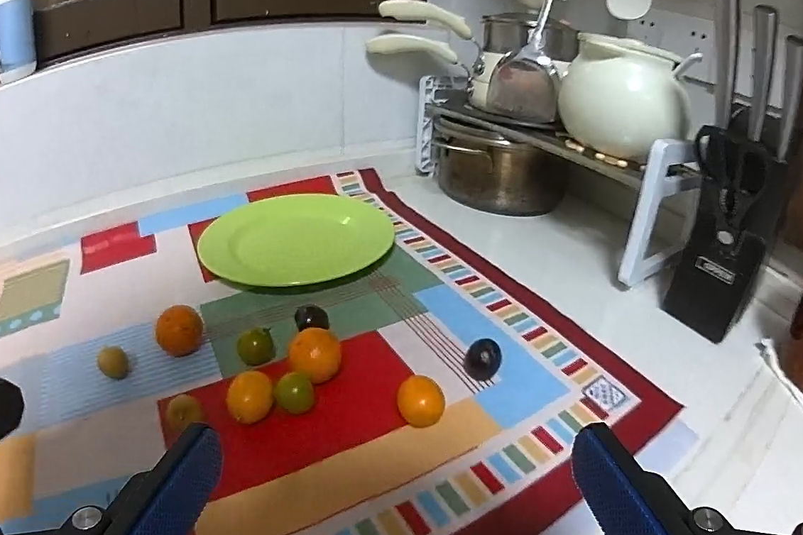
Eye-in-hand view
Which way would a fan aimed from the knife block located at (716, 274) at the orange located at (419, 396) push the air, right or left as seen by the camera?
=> left
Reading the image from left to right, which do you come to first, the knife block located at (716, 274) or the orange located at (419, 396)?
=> the orange
